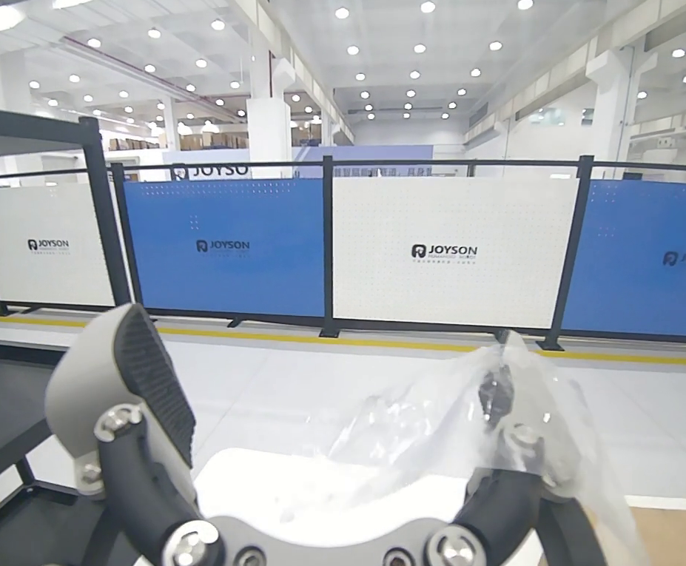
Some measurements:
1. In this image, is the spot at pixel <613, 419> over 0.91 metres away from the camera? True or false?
True
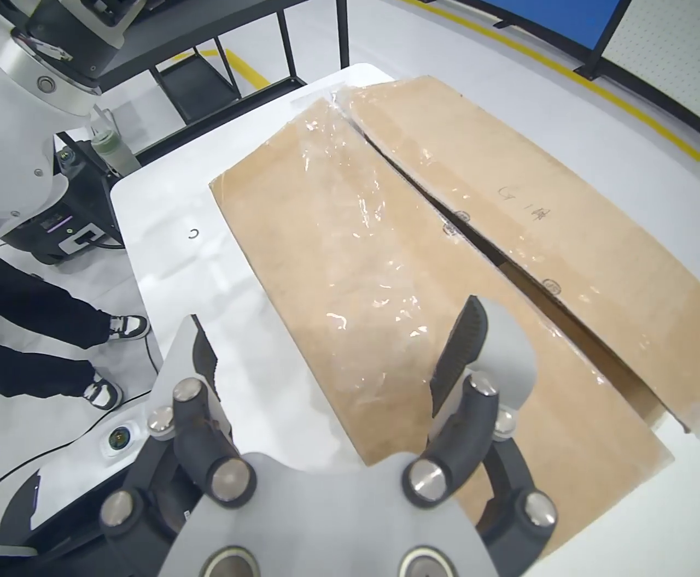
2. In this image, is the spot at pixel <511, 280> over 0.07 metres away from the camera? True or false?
True
